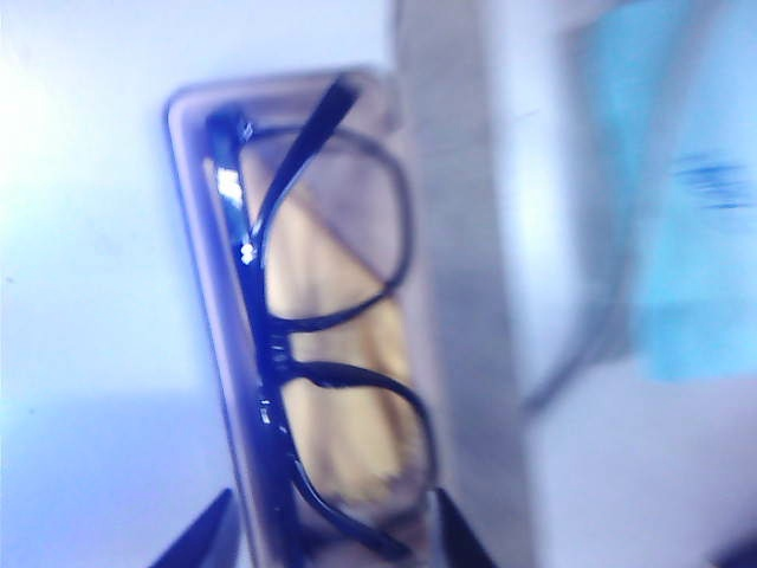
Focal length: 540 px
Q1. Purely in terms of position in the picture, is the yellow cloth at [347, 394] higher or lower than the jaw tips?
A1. higher

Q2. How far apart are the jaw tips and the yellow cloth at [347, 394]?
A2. 0.08 meters

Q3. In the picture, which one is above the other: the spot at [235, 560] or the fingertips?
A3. the fingertips

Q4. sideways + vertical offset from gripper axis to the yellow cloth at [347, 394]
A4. left by 0.01 meters; down by 0.04 meters

